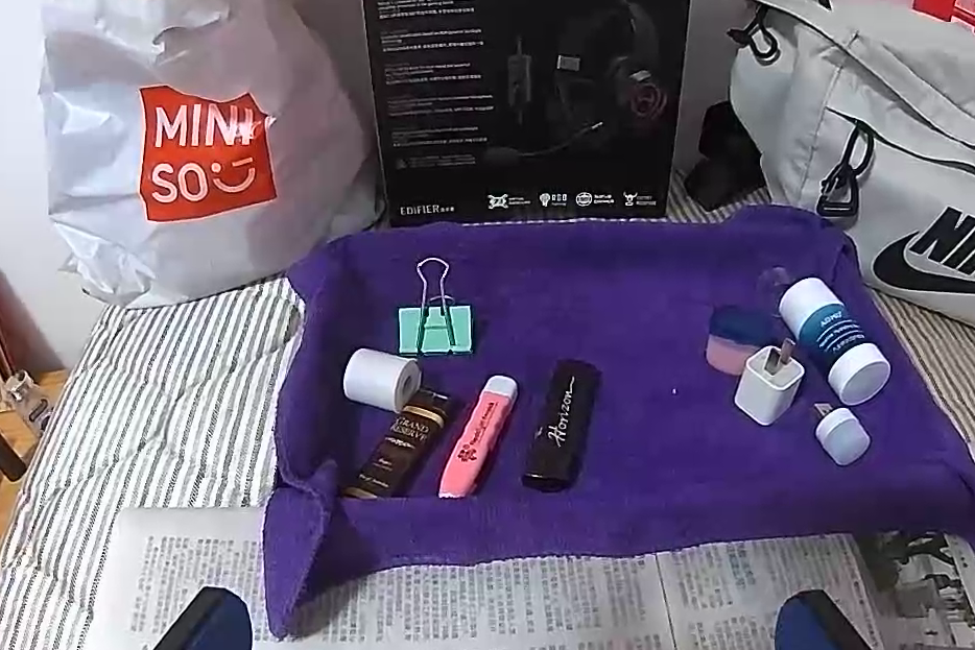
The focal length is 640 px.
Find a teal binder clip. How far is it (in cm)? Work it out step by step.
Position in the image: (433, 322)
Opposite edges: (400, 307), (471, 307)
Span in pixels = 471 - 400 = 71 px
Physical span: about 4.1 cm
Distance = focal length * physical span / span in pixels = 640 * 4.1 / 71 = 37.0 cm
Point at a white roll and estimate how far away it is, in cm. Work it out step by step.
Position in the image: (381, 378)
Opposite edges: (344, 370), (417, 390)
Span in pixels = sqrt((417 - 344)^2 + (390 - 370)^2) = 76 px
Physical span: about 3.9 cm
Distance = focal length * physical span / span in pixels = 640 * 3.9 / 76 = 32.8 cm
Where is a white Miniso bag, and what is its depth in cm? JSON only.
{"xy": [191, 106], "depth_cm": 30.1}
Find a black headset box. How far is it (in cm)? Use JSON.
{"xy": [525, 65], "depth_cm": 37.1}
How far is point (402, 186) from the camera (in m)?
0.432
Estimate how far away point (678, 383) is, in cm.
34.4
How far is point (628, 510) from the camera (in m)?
0.256
